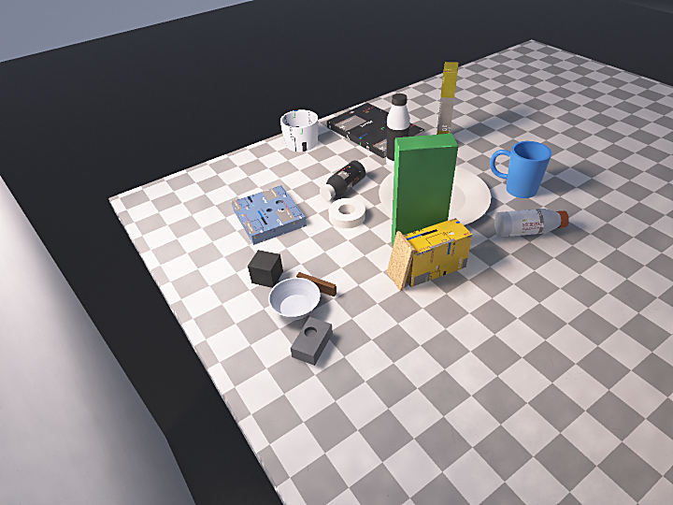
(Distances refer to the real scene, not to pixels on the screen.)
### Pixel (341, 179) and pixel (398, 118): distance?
~0.170 m

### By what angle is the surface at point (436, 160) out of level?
~90 degrees

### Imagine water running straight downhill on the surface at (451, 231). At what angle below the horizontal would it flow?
~0 degrees

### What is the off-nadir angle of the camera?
~47 degrees

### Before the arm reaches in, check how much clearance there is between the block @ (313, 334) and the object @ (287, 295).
~0.006 m

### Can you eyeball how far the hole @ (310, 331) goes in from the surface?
~0.007 m

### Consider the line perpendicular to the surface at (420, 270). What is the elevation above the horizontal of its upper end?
~0 degrees

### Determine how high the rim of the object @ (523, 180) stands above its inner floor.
~0.082 m

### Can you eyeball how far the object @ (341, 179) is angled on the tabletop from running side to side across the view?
~51 degrees

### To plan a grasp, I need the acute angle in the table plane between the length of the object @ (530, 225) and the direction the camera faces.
~88 degrees

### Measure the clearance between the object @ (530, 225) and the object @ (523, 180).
~0.071 m

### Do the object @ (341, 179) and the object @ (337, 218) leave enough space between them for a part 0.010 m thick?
yep

